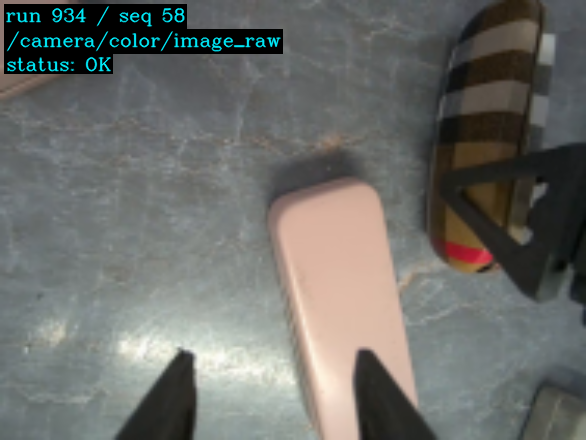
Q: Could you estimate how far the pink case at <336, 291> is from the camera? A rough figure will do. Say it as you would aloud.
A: Twenty centimetres.
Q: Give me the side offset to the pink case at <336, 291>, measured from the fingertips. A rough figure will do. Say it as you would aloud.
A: Right: four centimetres.
